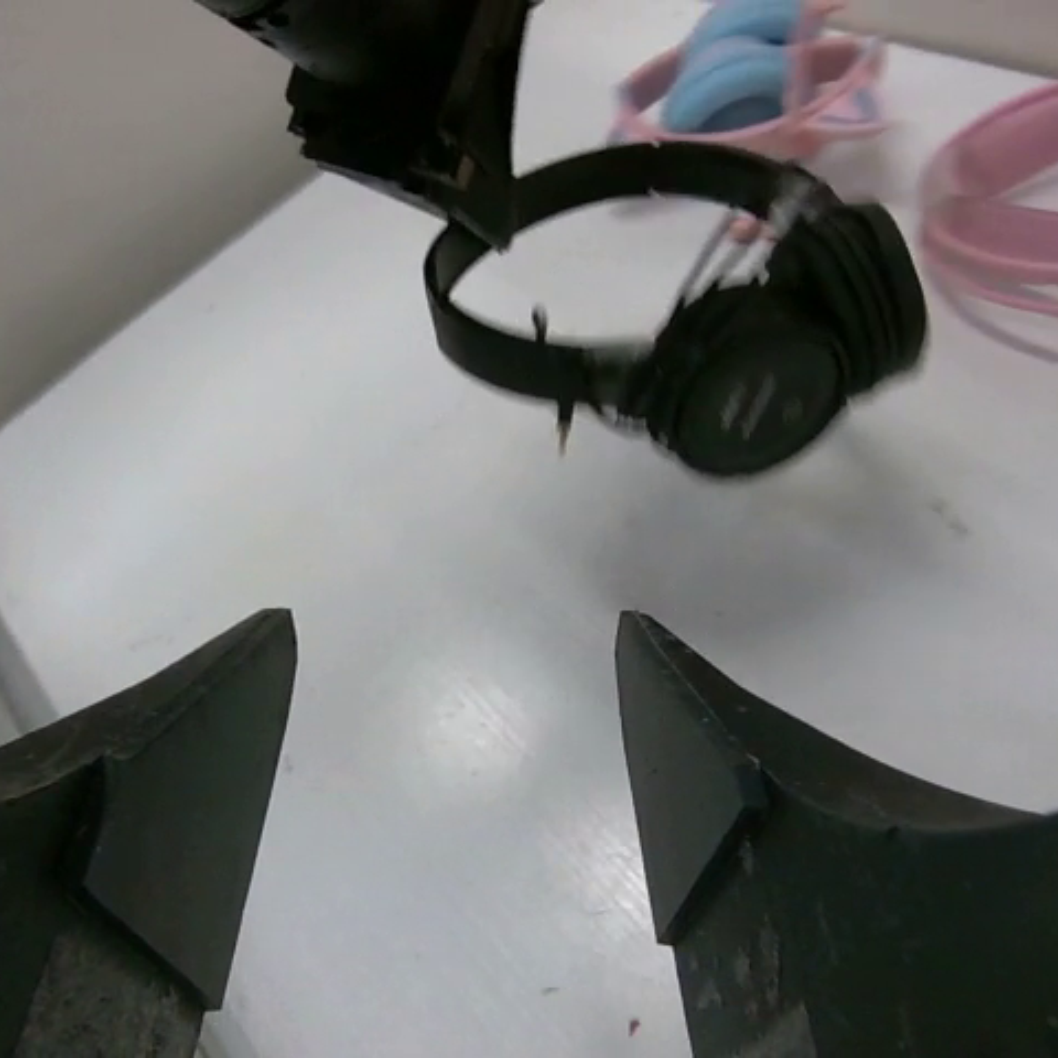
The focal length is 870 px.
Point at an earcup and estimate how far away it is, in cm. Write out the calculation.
Location: (726, 89)
Edge pixels: (673, 87), (783, 87)
Span in pixels = 783 − 673 = 110 px
Actual span ≈ 6.5 cm
Distance from the camera = focal length × actual span ÷ span in pixels = 870 × 6.5 ÷ 110 = 51.4 cm
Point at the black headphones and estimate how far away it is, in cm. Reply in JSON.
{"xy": [752, 364], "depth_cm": 27.2}
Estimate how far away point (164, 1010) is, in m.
0.09
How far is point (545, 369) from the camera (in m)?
0.29
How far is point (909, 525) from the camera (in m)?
0.40
